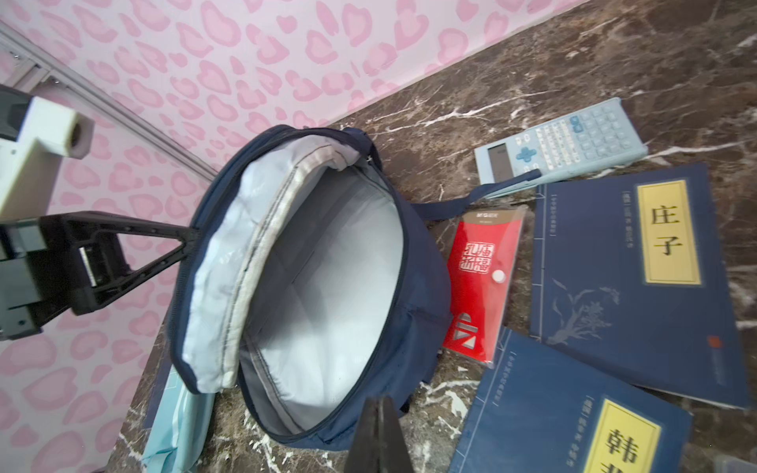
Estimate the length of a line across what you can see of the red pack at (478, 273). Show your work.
Actual span: about 16.9 cm
Endpoints: (462, 353), (492, 209)
Span in pixels = sqrt((492 - 462)^2 + (353 - 209)^2) = 147 px
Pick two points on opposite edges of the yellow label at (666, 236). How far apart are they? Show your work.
Actual span: about 9.7 cm
Endpoints: (660, 182), (673, 284)
Span in pixels = sqrt((673 - 660)^2 + (284 - 182)^2) = 103 px
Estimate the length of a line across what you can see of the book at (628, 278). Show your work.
Actual span: about 19.3 cm
Endpoints: (614, 176), (643, 386)
Span in pixels = sqrt((643 - 614)^2 + (386 - 176)^2) = 212 px
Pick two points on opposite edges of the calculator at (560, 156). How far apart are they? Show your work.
Actual span: about 7.8 cm
Endpoints: (548, 121), (568, 178)
Span in pixels = sqrt((568 - 548)^2 + (178 - 121)^2) = 60 px
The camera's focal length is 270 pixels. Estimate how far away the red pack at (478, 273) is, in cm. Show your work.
Distance = focal length * actual span / span in pixels = 270 * 16.9 / 147 = 31.0 cm
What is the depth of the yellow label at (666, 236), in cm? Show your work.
Distance = focal length * actual span / span in pixels = 270 * 9.7 / 103 = 25.4 cm
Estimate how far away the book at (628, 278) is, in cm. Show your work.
Distance = focal length * actual span / span in pixels = 270 * 19.3 / 212 = 24.6 cm
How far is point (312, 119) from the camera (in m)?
0.673
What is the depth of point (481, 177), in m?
0.356
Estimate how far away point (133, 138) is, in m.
0.710
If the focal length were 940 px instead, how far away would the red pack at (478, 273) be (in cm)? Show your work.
Distance = focal length * actual span / span in pixels = 940 * 16.9 / 147 = 108.1 cm
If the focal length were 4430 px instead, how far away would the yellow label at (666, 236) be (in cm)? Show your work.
Distance = focal length * actual span / span in pixels = 4430 * 9.7 / 103 = 417.2 cm
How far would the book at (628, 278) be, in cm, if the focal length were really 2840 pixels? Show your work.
Distance = focal length * actual span / span in pixels = 2840 * 19.3 / 212 = 258.5 cm
